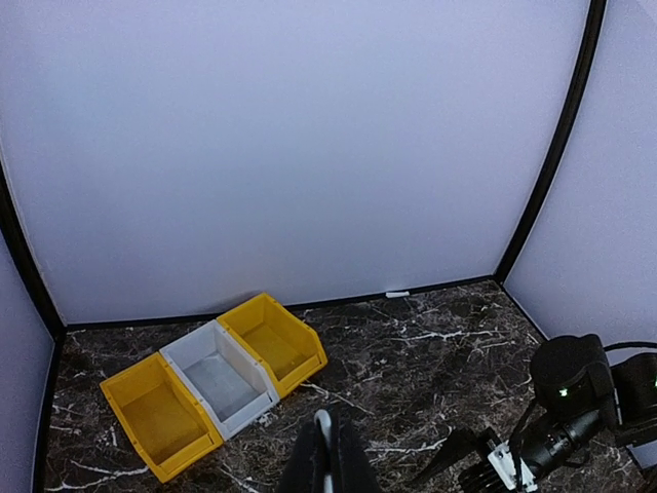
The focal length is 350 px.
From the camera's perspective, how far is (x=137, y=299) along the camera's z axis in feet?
2.178

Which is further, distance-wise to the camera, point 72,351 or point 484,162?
point 484,162

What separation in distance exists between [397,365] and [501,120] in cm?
56.7

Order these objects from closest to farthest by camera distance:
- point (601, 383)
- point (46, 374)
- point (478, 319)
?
point (601, 383), point (46, 374), point (478, 319)

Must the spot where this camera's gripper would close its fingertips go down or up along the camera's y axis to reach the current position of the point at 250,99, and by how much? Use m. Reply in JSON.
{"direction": "up", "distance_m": 0.285}

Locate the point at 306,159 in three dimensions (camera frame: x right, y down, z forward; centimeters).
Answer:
(-2.3, -15.3, 60.2)

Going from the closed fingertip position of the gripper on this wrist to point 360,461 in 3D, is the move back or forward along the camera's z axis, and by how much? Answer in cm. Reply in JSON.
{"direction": "back", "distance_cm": 2.3}

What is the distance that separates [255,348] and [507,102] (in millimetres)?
738

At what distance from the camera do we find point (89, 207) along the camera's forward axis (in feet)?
1.709

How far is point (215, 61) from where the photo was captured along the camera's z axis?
45.6 centimetres

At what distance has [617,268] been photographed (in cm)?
61.7

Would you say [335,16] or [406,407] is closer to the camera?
[335,16]

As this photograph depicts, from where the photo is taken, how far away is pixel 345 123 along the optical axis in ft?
1.905

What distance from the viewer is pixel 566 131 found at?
70.4cm

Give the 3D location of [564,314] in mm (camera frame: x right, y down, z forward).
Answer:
(654, 179, 777)

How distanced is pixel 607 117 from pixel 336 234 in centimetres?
71.0

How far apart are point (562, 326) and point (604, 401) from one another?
2.271ft

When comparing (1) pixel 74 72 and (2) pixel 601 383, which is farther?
(1) pixel 74 72

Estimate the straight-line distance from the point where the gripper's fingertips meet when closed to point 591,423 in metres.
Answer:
0.310

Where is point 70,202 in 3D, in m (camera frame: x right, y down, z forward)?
(-0.433, -0.078, 0.502)

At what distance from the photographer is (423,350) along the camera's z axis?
70.9 centimetres

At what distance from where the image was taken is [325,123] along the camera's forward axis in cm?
57.1

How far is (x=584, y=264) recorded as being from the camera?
27.98 inches

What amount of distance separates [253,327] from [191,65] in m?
0.500

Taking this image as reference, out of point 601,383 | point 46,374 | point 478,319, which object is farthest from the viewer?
point 478,319

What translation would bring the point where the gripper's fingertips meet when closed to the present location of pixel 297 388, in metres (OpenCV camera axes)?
(-0.044, 0.201, 0.511)

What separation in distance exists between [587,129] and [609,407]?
73.1cm
